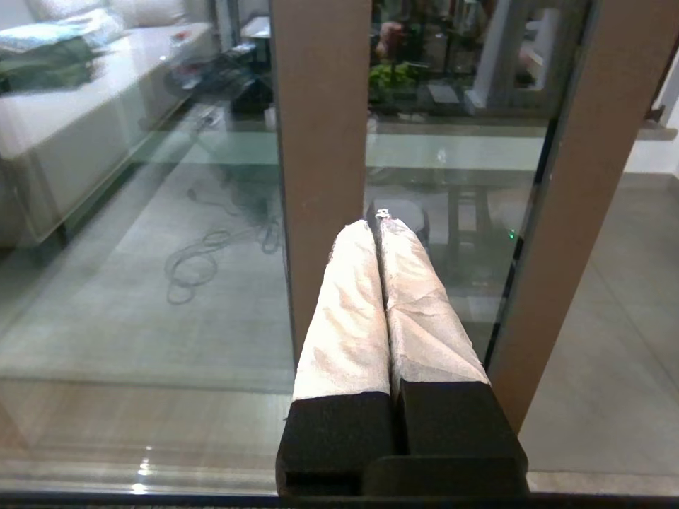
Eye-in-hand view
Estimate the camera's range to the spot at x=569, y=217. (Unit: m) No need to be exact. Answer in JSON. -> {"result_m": 0.52}
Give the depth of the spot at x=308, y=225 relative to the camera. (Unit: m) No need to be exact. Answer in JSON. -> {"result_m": 0.45}
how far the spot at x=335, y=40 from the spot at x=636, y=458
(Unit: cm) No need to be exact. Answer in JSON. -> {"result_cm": 115}
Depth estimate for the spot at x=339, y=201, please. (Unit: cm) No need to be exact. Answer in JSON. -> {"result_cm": 43}
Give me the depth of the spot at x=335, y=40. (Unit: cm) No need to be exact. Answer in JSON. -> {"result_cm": 35}
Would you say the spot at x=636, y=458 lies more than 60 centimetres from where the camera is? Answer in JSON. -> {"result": true}
